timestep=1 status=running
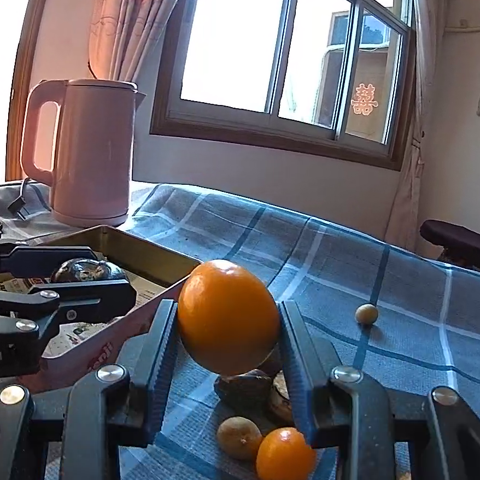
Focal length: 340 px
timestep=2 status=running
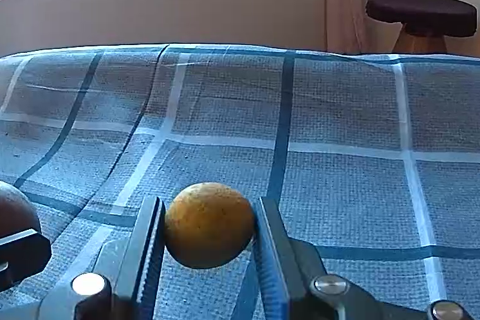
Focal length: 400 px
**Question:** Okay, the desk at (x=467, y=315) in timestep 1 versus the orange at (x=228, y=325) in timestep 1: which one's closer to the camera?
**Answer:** orange

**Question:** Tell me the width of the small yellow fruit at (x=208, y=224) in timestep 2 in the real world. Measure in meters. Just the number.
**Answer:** 0.026

